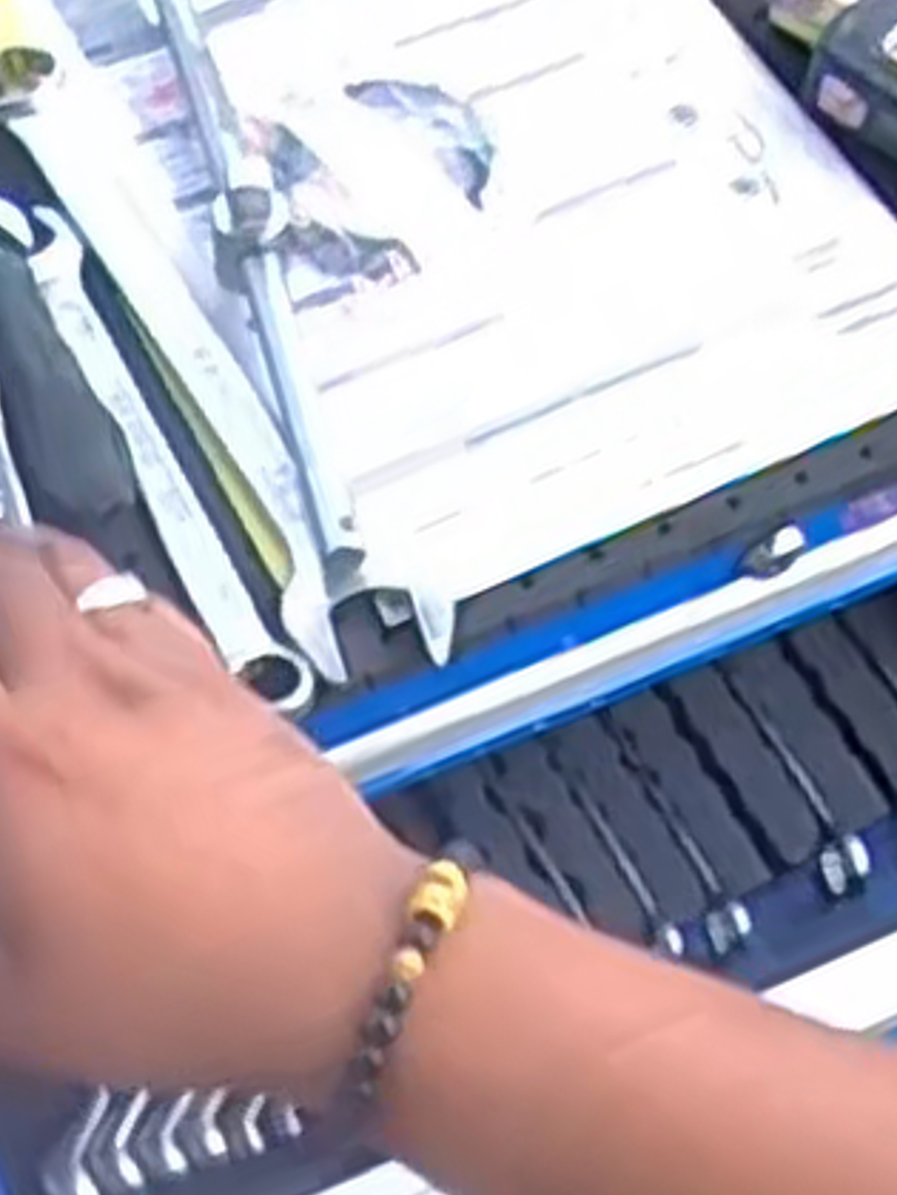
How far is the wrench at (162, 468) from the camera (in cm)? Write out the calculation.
Opposite edges: (35, 212), (304, 709)
Real size across the line of sight ≈ 17.0 cm
Apparent size = sqrt((304 - 35)^2 + (709 - 212)^2) = 565 px
Focal length ≈ 1950 px
Depth = focal length * real size / apparent size = 1950 * 17.0 / 565 = 58.7 cm
